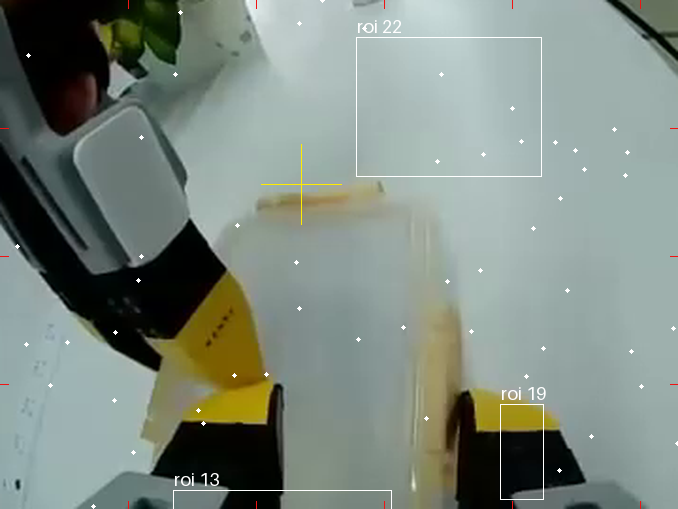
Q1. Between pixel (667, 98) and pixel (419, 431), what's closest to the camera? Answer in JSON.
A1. {"value": "pixel (419, 431)"}

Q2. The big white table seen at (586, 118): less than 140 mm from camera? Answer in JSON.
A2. {"value": false}

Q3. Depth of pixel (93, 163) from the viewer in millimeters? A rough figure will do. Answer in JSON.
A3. {"value_mm": 66}

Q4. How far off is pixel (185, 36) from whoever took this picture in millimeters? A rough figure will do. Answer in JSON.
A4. {"value_mm": 447}

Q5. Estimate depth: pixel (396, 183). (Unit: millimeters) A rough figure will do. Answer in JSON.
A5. {"value_mm": 265}

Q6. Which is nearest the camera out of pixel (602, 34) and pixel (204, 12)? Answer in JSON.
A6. {"value": "pixel (602, 34)"}

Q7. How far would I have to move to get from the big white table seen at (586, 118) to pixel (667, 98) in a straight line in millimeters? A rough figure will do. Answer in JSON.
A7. {"value_mm": 80}

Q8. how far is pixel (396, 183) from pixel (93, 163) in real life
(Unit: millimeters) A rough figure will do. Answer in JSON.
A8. {"value_mm": 220}

